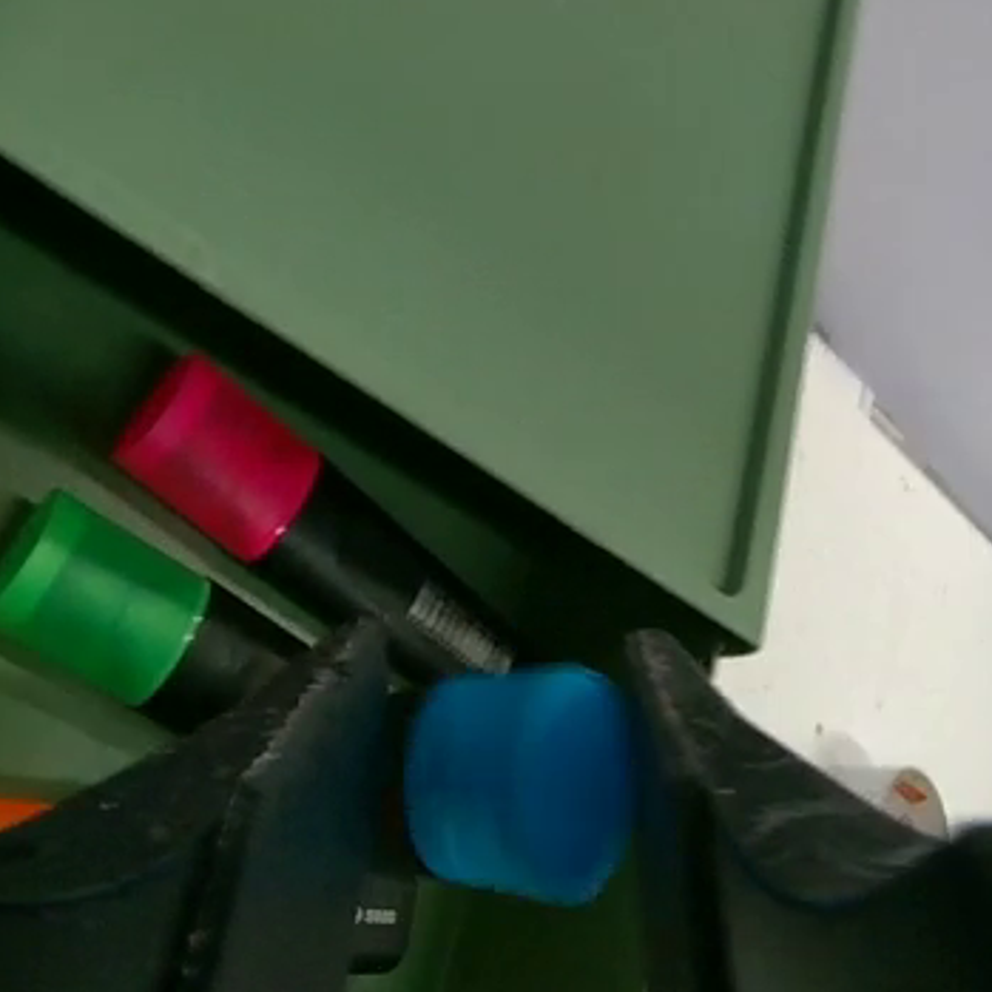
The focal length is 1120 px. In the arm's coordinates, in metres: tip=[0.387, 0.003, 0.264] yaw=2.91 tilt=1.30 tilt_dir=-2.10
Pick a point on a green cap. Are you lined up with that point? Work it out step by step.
Green cap: at (81, 592)
Spot straight below the gripper: (203, 701)
Offset right in the image ≈ -0.024 m
Offset up in the image ≈ 0.016 m
Image right, in the arm's axes = (cos(yaw), sin(yaw)) = (cos(2.91), sin(2.91)) = (-0.973, 0.230)
Image up, in the arm's axes = (-sin(yaw), cos(yaw)) = (-0.230, -0.973)
Move = offset right × image right + offset up × image up = -0.024 × (-0.973, 0.230) + 0.016 × (-0.230, -0.973) = (0.020, -0.021) m
Target = tip + move = (0.387, 0.003) + (0.020, -0.021) = (0.407, -0.018) m
Distance to move = √(0.020² + (-0.021)²) = 0.029 m
Lined up (within 0.02 m)? 0.029 ≥ 0.02, so no
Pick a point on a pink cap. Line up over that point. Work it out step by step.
Pink cap: at (200, 444)
Spot straight below the gripper: (203, 701)
Offset right in the image ≈ -0.008 m
Offset up in the image ≈ 0.045 m
Image right, in the arm's axes = (cos(yaw), sin(yaw)) = (cos(2.91), sin(2.91)) = (-0.973, 0.230)
Image up, in the arm's axes = (-sin(yaw), cos(yaw)) = (-0.230, -0.973)
Move = offset right × image right + offset up × image up = -0.008 × (-0.973, 0.230) + 0.045 × (-0.230, -0.973) = (-0.003, -0.046) m
Target = tip + move = (0.387, 0.003) + (-0.003, -0.046) = (0.384, -0.043) m
Distance to move = √((-0.003)² + (-0.046)²) = 0.046 m
Lined up already (within 0.02 m)? 0.046 ≥ 0.02, so no
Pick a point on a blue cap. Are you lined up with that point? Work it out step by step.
Blue cap: at (515, 757)
Spot straight below the gripper: (203, 701)
Offset right in the image ≈ -0.019 m, after correcting for the viewing angle (in raw pixels, the point is right of the landing spot)
Offset up in the image ≈ -0.017 m
Image right, in the arm's axes = (cos(yaw), sin(yaw)) = (cos(2.91), sin(2.91)) = (-0.973, 0.230)
Image up, in the arm's axes = (-sin(yaw), cos(yaw)) = (-0.230, -0.973)
Move = offset right × image right + offset up × image up = -0.019 × (-0.973, 0.230) + (-0.017) × (-0.230, -0.973) = (0.022, 0.012) m
Target = tip + move = (0.387, 0.003) + (0.022, 0.012) = (0.409, 0.015) m
Distance to move = √(0.022² + 0.012²) = 0.025 m
Lined up (within 0.02 m)? 0.025 ≥ 0.02, so no
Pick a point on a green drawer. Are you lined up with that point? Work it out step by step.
Green drawer: at (433, 129)
Spot straight below the gripper: (203, 701)
Offset right in the image ≈ -0.001 m
Offset up in the image ≈ 0.090 m
Image right, in the arm's axes = (cos(yaw), sin(yaw)) = (cos(2.91), sin(2.91)) = (-0.973, 0.230)
Image up, in the arm's axes = (-sin(yaw), cos(yaw)) = (-0.230, -0.973)
Move = offset right × image right + offset up × image up = -0.001 × (-0.973, 0.230) + 0.090 × (-0.230, -0.973) = (-0.020, -0.088) m
Target = tip + move = (0.387, 0.003) + (-0.020, -0.088) = (0.367, -0.085) m
Distance to move = √((-0.020)² + (-0.088)²) = 0.090 m
Lined up (within 0.02 m)? 0.090 ≥ 0.02, so no
